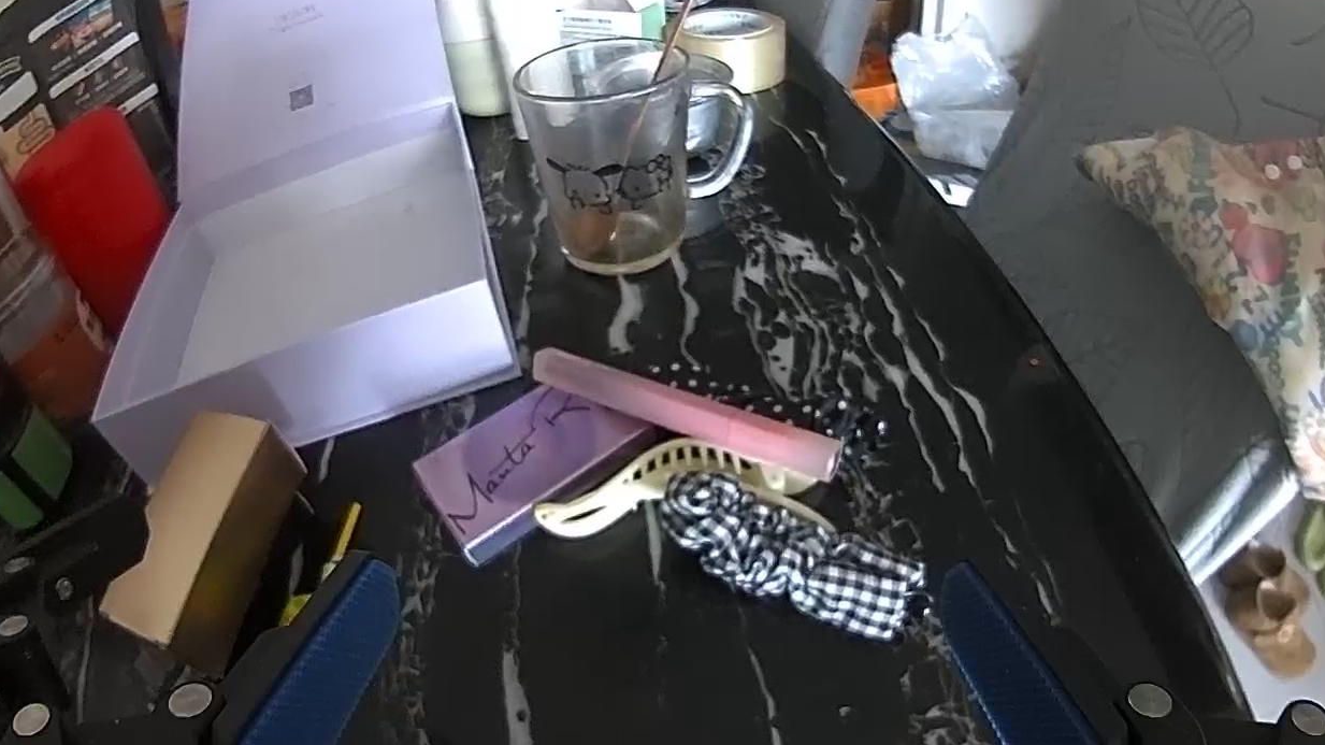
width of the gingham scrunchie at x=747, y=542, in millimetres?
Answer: 29 millimetres
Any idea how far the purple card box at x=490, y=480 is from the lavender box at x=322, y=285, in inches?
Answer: 8.4 inches
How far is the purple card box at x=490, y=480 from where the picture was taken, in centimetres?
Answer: 25.0 centimetres
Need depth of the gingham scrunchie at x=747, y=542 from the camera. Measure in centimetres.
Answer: 21.3 centimetres
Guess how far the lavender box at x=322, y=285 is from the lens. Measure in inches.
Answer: 14.7 inches
